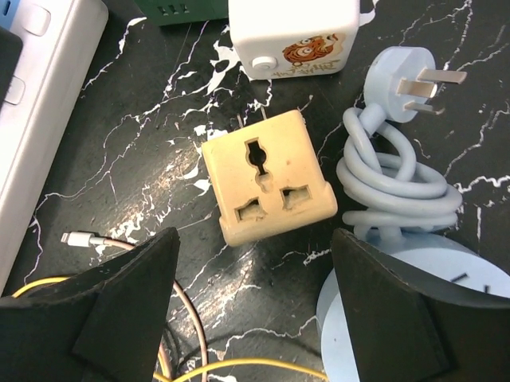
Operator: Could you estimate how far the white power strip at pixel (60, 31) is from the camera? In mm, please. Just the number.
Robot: 172
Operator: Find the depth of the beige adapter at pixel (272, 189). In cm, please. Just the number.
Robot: 12.3
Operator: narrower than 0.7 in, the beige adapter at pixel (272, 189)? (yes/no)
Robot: no
